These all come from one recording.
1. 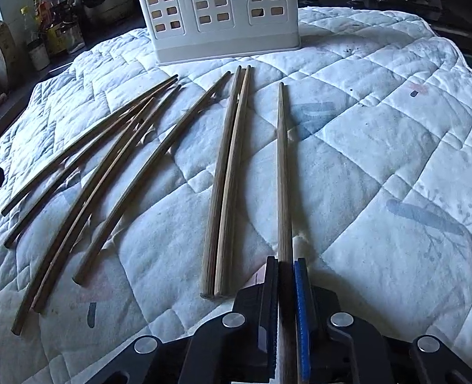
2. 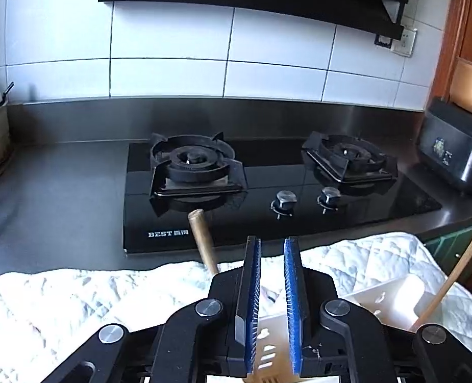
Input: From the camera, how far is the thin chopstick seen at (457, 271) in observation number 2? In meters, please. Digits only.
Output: 0.233
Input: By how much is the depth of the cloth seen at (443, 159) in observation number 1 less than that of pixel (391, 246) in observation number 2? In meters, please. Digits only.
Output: 0.364
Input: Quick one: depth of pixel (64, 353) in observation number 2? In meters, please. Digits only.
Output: 0.299
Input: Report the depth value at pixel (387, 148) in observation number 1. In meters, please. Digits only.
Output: 0.171
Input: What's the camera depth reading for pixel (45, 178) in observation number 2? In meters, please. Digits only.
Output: 0.640
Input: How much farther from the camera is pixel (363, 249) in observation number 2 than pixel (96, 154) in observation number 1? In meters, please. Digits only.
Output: 0.279
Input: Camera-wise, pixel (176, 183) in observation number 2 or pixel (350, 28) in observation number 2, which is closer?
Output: pixel (176, 183) in observation number 2
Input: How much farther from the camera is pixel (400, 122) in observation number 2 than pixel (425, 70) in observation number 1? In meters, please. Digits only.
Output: 0.839
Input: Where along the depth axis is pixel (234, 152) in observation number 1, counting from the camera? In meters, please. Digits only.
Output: 0.189
